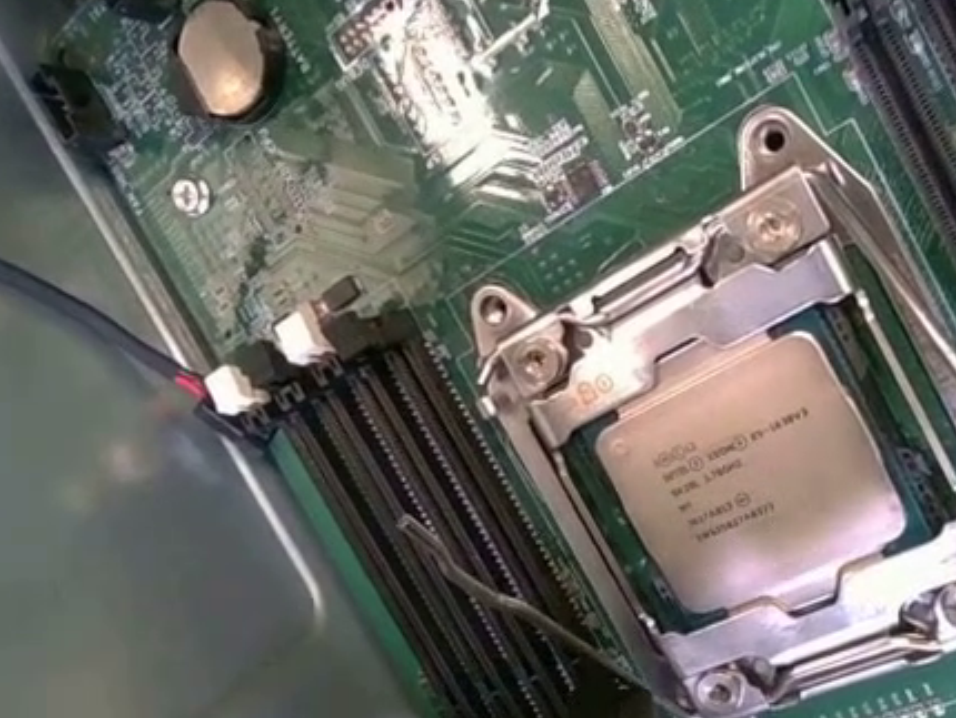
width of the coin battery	2.2cm
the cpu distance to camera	14.8cm
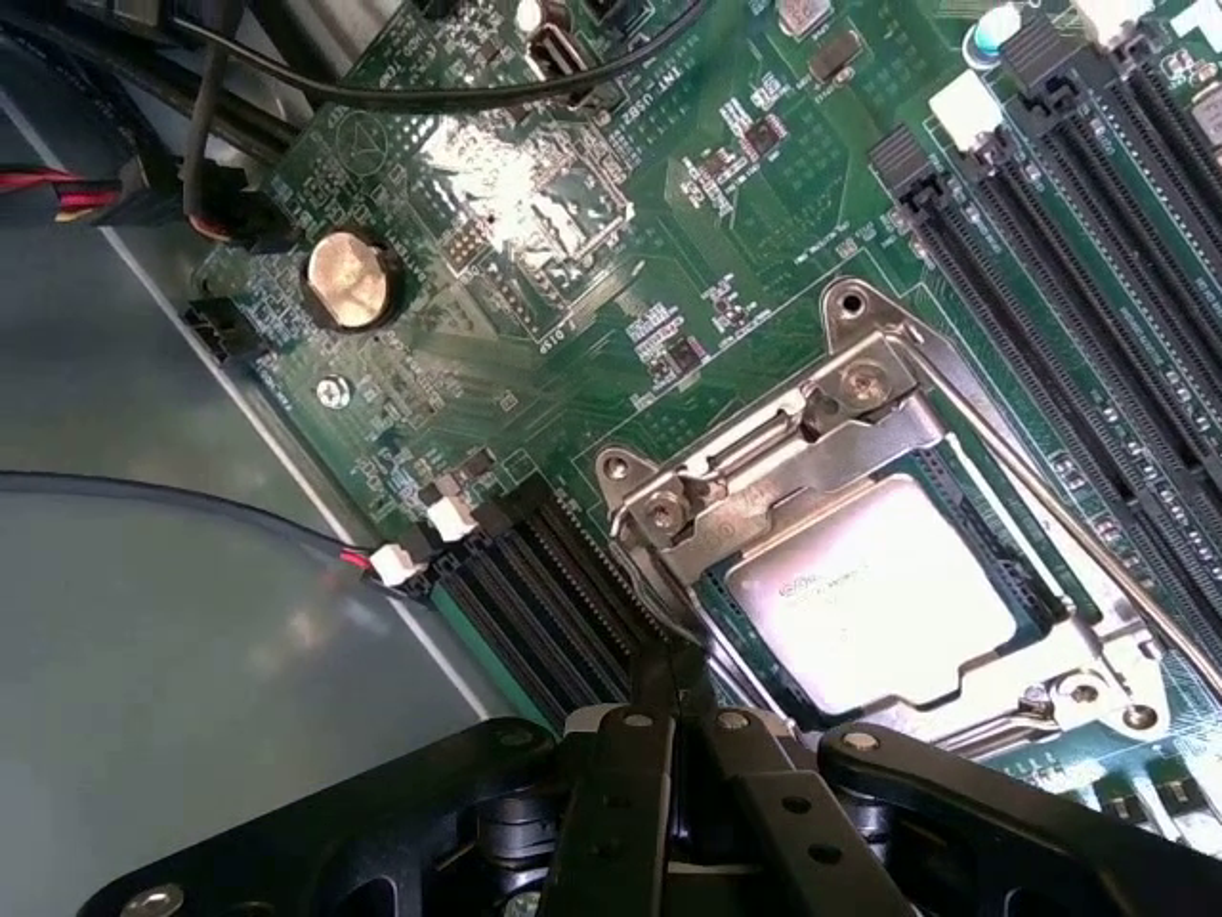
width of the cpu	4.3cm
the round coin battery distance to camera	16.0cm
